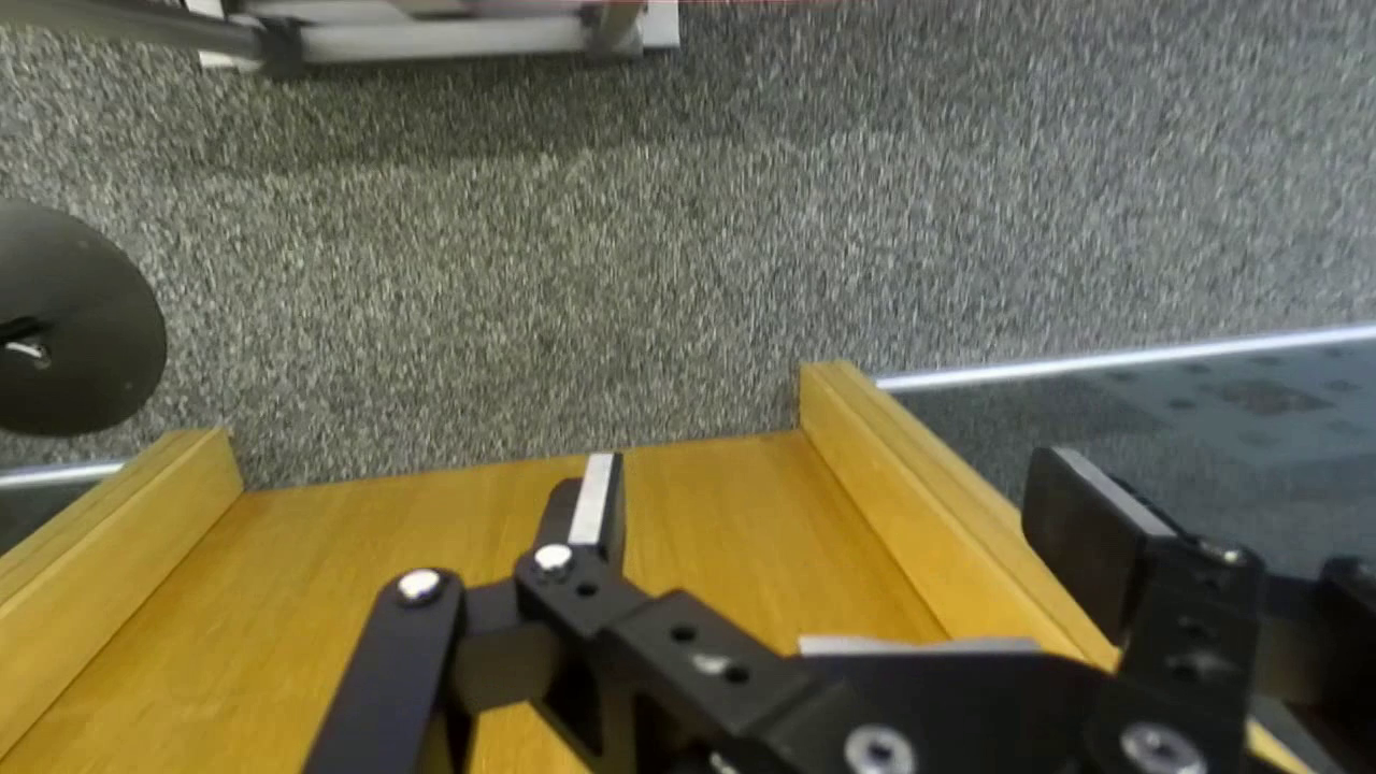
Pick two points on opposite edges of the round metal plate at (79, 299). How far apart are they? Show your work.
Real size ≈ 31.5 cm
Opposite edges: (82, 223), (82, 432)
Size in pixels = 432 - 223 = 209 px
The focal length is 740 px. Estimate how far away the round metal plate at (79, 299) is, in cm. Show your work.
Depth = focal length · real size / size in pixels = 740 · 31.5 / 209 = 111.5 cm
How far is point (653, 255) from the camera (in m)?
1.116
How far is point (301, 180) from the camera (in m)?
1.026
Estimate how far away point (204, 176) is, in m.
1.010
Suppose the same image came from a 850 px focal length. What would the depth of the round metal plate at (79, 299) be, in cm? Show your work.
Depth = focal length · real size / size in pixels = 850 · 31.5 / 209 = 128.1 cm
